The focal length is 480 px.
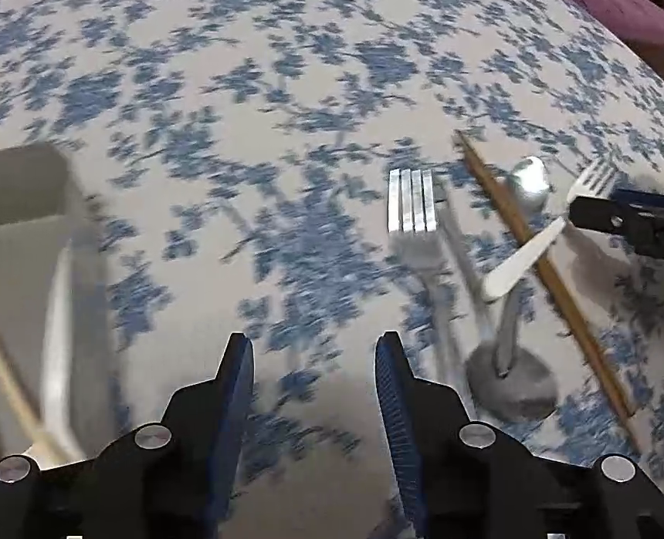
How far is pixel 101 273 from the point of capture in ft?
0.719

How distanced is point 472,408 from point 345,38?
12.03 inches

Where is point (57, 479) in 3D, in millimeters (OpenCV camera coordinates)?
(-51, 41, 72)

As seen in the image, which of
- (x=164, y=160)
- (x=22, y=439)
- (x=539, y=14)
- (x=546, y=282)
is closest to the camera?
(x=22, y=439)

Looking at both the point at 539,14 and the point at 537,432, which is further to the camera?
the point at 539,14

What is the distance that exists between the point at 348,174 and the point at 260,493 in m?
0.181

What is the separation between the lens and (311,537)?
0.168 m

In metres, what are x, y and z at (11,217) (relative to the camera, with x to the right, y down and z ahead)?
(-0.177, -0.026, 0.219)

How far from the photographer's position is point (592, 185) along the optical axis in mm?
296

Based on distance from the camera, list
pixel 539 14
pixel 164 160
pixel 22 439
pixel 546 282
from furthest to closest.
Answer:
pixel 539 14 → pixel 164 160 → pixel 546 282 → pixel 22 439

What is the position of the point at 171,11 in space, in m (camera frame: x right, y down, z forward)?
(-0.147, -0.234, 0.370)

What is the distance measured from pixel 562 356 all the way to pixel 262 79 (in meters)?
0.268

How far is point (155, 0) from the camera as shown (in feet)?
1.248

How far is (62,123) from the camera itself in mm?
276

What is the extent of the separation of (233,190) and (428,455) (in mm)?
207

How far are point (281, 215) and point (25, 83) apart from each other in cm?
24.9

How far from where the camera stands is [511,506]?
0.064 m

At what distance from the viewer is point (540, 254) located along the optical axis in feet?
0.812

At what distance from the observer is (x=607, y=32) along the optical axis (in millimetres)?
473

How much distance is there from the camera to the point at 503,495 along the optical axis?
0.067 m

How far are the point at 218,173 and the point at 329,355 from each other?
0.409 feet

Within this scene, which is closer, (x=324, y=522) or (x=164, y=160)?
(x=324, y=522)

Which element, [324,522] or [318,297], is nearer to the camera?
[324,522]
